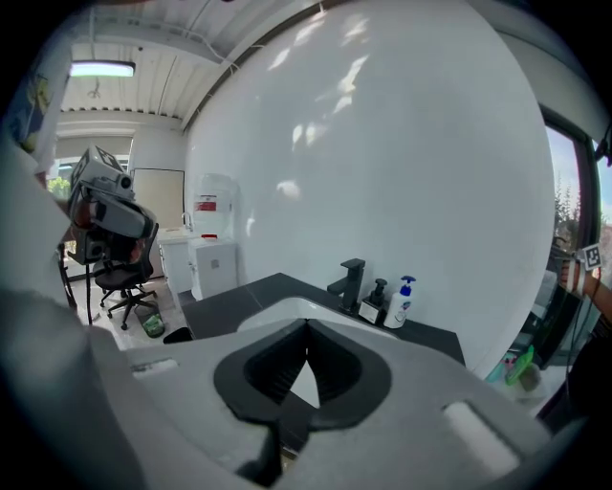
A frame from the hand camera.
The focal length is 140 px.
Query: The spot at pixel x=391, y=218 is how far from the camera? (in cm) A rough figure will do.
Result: Approx. 43 cm
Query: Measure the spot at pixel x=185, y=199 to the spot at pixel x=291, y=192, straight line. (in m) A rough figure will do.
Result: Approx. 2.49 m
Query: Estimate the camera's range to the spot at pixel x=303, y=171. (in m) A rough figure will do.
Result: Approx. 0.60 m
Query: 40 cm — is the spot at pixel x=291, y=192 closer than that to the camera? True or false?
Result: False
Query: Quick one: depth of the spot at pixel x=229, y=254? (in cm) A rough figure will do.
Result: Approx. 95 cm
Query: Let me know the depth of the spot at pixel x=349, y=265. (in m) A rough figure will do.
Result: Approx. 0.43 m
